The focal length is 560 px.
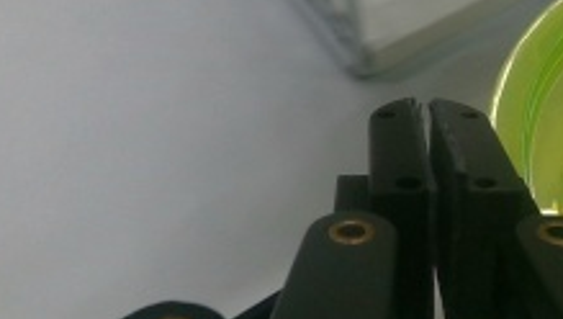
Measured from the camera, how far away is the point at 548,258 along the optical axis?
0.067m

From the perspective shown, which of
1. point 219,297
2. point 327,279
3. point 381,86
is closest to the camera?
point 327,279

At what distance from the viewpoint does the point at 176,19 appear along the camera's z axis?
0.214m

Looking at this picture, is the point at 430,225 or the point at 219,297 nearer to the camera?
the point at 430,225

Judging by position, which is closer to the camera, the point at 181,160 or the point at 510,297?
the point at 510,297

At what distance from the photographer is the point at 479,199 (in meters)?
0.079

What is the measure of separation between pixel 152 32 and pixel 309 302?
168 mm

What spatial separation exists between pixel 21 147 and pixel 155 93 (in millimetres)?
45

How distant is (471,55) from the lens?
0.582ft

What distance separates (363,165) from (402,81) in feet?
0.110

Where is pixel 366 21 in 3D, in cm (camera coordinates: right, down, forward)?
(2.7, -4.4, 17.6)

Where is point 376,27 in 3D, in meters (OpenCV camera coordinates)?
(0.030, -0.042, 0.174)

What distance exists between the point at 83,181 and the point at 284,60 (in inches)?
2.90

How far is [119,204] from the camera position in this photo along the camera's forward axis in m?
0.178

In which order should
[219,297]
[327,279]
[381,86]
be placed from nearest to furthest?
[327,279], [219,297], [381,86]

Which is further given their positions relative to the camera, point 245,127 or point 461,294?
point 245,127

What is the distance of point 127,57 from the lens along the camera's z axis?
209 mm

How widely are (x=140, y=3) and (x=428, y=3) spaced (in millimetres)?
110

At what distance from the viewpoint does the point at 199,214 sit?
0.170 meters

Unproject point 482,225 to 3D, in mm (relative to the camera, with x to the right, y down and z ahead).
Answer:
(30, 10, 80)

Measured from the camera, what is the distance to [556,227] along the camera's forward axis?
0.242 ft

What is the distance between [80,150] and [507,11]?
149mm

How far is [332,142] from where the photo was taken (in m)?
0.173
